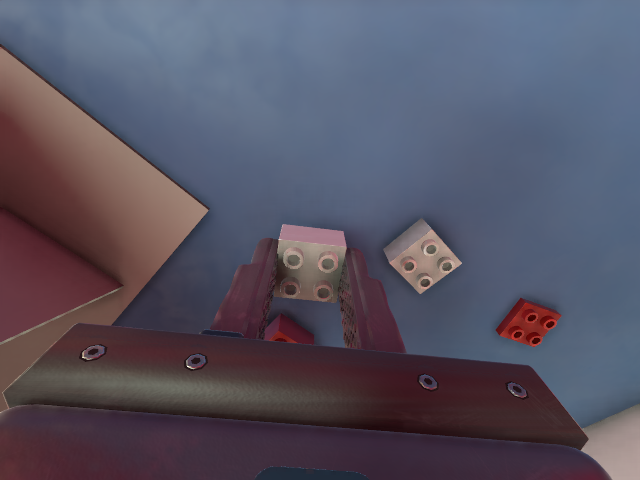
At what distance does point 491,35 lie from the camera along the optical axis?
0.159 meters

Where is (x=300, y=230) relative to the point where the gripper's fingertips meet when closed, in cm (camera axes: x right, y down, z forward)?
(-0.4, -1.5, -0.7)

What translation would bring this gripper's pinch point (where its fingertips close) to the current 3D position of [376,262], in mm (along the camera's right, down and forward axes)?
(43, 5, 48)

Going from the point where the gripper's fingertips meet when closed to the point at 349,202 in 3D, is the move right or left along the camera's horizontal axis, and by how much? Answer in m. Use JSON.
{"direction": "right", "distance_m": 0.024}

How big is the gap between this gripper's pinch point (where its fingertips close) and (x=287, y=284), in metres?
0.021

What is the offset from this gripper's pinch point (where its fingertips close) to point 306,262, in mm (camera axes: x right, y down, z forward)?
(-1, 0, -15)

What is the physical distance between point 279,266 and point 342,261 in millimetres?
30

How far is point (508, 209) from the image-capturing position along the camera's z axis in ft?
0.649

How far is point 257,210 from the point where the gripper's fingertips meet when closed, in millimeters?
54

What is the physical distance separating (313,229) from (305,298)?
1.37 inches

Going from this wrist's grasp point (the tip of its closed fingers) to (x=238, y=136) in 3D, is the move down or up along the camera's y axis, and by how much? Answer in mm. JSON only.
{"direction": "up", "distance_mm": 68}

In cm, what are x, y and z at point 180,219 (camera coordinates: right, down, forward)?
(-8.6, -1.3, 19.3)

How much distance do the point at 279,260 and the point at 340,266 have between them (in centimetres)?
2.9

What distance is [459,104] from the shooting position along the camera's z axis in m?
0.172

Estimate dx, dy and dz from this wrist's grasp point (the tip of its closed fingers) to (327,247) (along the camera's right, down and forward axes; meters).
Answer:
(0.009, -0.007, -0.018)

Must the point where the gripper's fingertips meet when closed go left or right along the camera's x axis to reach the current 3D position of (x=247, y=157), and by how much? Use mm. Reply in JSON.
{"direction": "left", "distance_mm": 36}

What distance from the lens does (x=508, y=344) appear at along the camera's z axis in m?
0.244

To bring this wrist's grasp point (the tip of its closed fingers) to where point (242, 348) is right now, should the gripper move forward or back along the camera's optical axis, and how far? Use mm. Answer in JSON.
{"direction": "back", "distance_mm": 92}

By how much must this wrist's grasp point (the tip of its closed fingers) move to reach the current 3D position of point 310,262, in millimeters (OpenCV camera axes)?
(1, 0, -15)

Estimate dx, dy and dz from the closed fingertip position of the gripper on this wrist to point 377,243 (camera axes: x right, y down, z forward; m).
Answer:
(0.043, -0.008, 0.043)
